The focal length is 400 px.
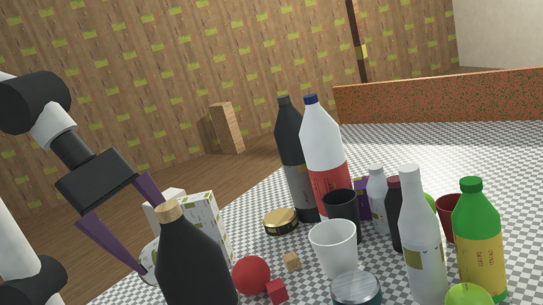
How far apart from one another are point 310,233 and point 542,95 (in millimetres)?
843

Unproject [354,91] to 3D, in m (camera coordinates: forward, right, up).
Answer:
(1.531, 0.315, 0.234)

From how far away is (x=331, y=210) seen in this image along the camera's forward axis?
2.659ft

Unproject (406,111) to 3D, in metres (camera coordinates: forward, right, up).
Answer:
(1.426, 0.480, 0.145)

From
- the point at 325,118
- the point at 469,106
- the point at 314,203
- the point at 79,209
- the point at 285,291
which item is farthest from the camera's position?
the point at 469,106

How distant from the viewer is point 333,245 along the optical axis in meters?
0.712

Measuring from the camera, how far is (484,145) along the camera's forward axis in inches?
43.74

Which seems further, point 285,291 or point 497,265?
point 285,291

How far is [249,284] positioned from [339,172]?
29.7cm

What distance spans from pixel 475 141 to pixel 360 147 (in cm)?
34.5

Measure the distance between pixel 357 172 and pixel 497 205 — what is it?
404 millimetres

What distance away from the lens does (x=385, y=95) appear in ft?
4.766

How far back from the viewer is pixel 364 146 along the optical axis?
1341 mm

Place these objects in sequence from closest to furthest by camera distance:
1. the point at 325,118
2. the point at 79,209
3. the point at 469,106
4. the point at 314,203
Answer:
1. the point at 79,209
2. the point at 325,118
3. the point at 314,203
4. the point at 469,106

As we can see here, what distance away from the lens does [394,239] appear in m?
0.775

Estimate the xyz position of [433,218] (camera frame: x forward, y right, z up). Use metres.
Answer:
(0.597, 0.240, -0.098)

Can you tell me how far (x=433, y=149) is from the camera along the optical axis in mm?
1178

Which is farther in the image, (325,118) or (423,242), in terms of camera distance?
(325,118)

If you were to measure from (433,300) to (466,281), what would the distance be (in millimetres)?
59

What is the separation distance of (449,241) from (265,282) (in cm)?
36.1

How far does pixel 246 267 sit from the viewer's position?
0.756m

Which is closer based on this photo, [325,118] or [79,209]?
[79,209]

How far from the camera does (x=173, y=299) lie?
1.601 feet
